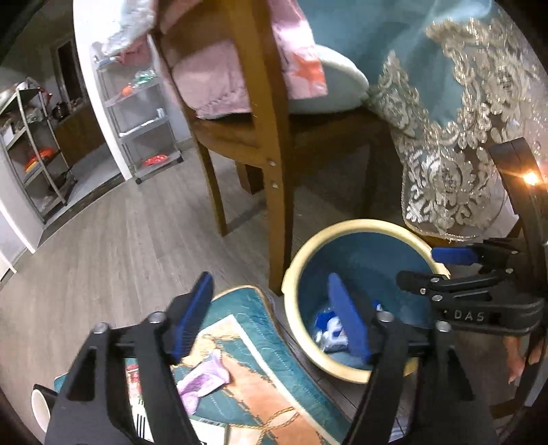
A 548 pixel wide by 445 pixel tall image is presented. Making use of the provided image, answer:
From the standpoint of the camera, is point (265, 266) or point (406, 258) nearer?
point (406, 258)

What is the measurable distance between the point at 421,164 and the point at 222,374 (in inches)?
15.07

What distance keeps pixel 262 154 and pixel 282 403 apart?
0.338 meters

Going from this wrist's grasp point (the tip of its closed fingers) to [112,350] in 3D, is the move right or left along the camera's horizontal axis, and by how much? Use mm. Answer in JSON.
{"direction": "left", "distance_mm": 68}

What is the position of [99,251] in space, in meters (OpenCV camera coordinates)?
(-0.824, 0.131, 0.755)

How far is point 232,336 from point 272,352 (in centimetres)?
6.0

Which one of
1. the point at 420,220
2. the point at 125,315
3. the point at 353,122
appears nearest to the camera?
the point at 420,220

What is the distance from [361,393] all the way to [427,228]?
0.389 meters

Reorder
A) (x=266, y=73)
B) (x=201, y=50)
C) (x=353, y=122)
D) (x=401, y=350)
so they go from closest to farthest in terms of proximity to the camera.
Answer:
(x=401, y=350) < (x=266, y=73) < (x=201, y=50) < (x=353, y=122)

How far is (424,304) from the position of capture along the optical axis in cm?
27.5

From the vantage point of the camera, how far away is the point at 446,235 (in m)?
0.241

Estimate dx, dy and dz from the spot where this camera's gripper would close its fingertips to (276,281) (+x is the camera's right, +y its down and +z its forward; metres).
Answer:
(0.012, 0.111, 0.387)

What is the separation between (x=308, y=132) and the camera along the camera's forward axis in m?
0.290

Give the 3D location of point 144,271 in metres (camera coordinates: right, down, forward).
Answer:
(-0.464, 0.173, 0.654)

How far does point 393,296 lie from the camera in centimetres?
38.0

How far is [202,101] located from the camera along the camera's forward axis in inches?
12.63

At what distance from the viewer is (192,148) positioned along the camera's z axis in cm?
136.8

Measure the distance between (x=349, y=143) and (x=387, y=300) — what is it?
34.1cm

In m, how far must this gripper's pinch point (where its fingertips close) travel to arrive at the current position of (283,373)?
0.178

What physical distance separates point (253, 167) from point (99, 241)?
2.802 feet

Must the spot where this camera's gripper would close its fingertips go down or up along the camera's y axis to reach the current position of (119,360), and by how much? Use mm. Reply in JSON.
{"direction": "down", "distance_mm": 26}

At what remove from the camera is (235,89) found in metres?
0.247

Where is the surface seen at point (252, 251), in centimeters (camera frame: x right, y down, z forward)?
(-6.2, 8.8, 67.4)

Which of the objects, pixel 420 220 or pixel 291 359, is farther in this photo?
pixel 420 220

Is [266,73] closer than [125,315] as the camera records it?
Yes

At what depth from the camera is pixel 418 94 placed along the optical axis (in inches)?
7.91

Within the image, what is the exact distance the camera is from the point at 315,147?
30.4 cm
